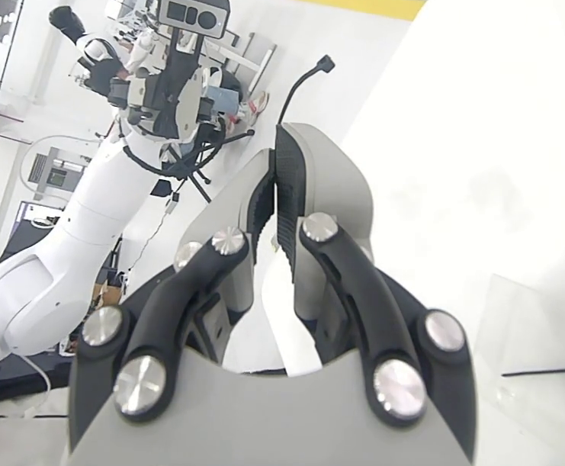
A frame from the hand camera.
Estimate the real-world distance between the spot at 318,310 and the spot at 559,164.
31.8 cm.
How far off is the spot at 318,310 from whoever took this picture?
9.6 cm.
Please compare the spot at 44,177 and the spot at 91,189 and say which is nearer to the camera.
The spot at 91,189.
Check whether the distance from the camera to the spot at 228,319 is below 5 cm.
No.
Work out how far the spot at 518,235 is from the camera's viewpoint.
31.9 cm.
